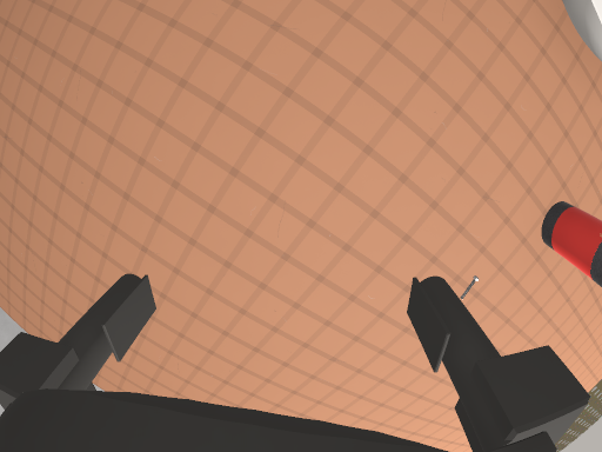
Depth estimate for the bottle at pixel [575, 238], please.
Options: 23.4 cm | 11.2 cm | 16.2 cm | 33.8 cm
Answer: 16.2 cm
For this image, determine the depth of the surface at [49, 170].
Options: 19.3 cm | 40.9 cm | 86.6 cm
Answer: 19.3 cm
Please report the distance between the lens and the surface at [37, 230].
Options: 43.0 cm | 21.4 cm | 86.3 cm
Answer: 21.4 cm
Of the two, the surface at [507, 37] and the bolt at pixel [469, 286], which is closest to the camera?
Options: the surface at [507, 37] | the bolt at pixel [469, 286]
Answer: the surface at [507, 37]
